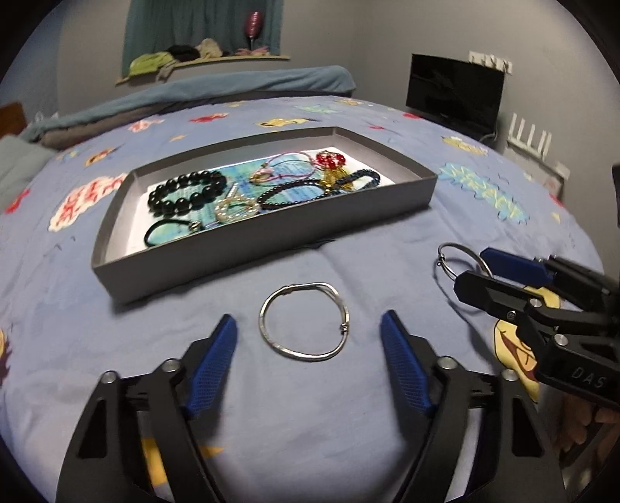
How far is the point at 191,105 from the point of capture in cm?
82.1

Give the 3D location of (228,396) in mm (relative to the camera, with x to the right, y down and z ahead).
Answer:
(-37, 65, 91)

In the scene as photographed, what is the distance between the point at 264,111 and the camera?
2.046ft

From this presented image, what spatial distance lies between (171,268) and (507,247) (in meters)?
0.286

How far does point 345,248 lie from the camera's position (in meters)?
0.167

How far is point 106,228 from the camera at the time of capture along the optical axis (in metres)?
0.139

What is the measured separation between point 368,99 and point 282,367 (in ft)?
7.888

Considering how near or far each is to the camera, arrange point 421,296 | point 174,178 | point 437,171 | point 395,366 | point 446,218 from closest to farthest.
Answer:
point 395,366 → point 421,296 → point 446,218 → point 174,178 → point 437,171

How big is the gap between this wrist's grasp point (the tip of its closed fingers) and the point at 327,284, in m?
0.022

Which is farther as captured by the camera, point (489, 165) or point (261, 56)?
point (261, 56)

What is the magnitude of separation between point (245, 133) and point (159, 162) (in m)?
0.230

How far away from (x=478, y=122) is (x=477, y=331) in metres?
1.493

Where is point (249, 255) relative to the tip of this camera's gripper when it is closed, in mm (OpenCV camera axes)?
(-39, -35, 22)

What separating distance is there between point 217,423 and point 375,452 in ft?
0.229

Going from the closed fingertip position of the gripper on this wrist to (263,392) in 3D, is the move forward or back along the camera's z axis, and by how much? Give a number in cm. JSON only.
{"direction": "back", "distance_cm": 3.6}

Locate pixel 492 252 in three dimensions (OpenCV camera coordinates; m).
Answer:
(0.129, -0.002, 0.133)

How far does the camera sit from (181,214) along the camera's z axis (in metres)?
0.202

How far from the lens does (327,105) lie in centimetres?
72.8

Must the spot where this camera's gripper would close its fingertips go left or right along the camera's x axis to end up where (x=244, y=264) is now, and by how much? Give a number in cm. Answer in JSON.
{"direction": "left", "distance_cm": 4.3}

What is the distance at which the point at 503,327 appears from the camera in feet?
0.387

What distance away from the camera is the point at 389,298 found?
0.134 metres

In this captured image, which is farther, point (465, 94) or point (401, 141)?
point (465, 94)

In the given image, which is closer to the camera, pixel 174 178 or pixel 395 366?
pixel 395 366

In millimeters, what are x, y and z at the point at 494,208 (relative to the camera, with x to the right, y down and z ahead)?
(242, -62, 241)

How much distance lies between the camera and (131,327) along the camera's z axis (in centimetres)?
11.3

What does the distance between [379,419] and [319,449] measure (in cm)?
2.9

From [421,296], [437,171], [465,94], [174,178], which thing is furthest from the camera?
[465,94]
